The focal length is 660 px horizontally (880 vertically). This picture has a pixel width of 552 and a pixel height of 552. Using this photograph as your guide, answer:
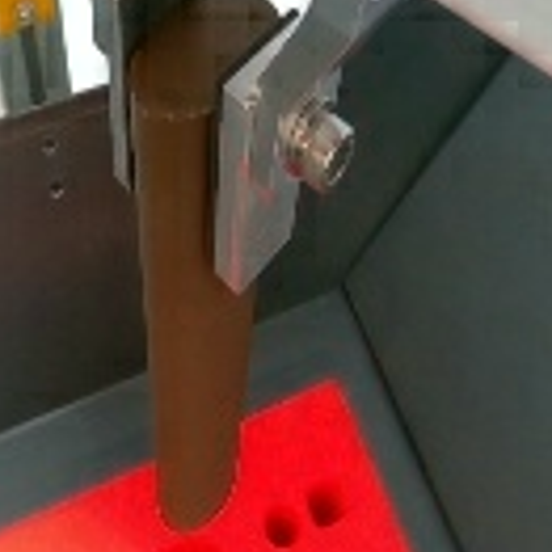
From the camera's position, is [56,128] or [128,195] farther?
[128,195]

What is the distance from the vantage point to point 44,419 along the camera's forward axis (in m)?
0.39

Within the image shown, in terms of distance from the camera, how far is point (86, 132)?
1.027ft

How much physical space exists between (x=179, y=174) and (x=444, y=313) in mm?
307

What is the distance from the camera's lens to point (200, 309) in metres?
0.17

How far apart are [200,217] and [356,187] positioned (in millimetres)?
283

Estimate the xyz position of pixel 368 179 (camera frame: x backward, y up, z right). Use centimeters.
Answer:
(-41.9, 4.4, 5.5)

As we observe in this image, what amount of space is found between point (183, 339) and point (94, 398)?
0.25m

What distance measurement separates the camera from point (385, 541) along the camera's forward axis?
0.34 meters

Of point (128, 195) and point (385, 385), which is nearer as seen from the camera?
point (128, 195)

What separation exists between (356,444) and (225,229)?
0.24m

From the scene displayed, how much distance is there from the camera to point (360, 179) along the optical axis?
16.33 inches

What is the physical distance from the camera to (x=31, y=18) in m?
0.32

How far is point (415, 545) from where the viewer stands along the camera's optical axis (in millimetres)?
392

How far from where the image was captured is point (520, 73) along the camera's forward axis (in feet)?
1.34

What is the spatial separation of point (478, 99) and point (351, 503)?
20.0 centimetres

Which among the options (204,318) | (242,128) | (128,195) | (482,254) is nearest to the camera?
(242,128)

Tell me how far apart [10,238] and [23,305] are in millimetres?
35

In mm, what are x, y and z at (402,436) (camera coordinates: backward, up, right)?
(-421, -75, 77)

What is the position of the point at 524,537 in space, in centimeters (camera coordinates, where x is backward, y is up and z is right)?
(-37.2, -10.6, 13.2)

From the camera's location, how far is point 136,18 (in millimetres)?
133

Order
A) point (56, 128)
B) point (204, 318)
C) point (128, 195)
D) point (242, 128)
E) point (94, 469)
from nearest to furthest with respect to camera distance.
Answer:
point (242, 128), point (204, 318), point (56, 128), point (128, 195), point (94, 469)

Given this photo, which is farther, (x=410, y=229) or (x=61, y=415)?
(x=410, y=229)
